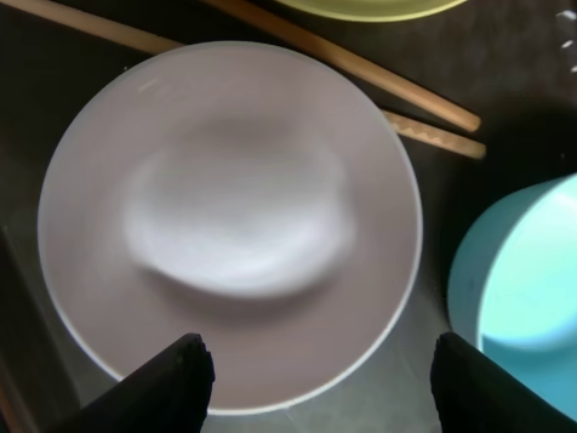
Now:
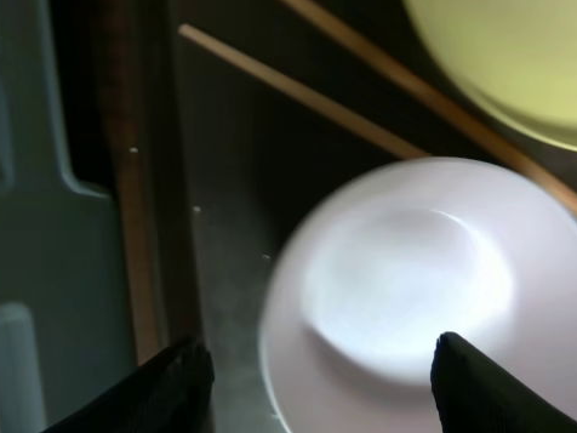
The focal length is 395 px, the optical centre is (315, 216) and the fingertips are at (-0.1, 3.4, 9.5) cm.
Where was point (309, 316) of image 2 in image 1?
[142, 255]
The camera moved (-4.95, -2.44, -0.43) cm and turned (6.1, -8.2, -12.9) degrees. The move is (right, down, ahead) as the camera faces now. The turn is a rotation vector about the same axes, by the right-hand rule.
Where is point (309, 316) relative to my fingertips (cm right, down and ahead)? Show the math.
In image 1: (142, 255)
Lens distortion: small
Corrected for the turn = (142, 255) rotated by (-6.1, 8.2, 12.9) degrees = (195, 263)
Parallax in x = 195 - 309 = -114 px
Pixels from centre = 195 - 315 = -120 px
Depth = (focal length * move right - pixels from centre * move ahead) / parallax = (395 * (-4.95) - (-120) * (-0.43)) / (-114) = (-1955.25 - 51.6) / (-114) = -2006.85 / (-114) = 17.6 cm
Right of the camera = (x - centre x) * depth / focal length = (309 - 315) * 17.6 / 395 = -0.3 cm
Down from the camera = (y - centre y) * depth / focal length = (316 - 216) * 17.6 / 395 = 4.5 cm
Offset = (right, down, depth) - fingertips = (-0.3, 4.5, 17.6) - (-0.1, 3.4, 9.5) = (-0.2, 1.1, 8.1) cm
Would closing now pinch that exact spot? no
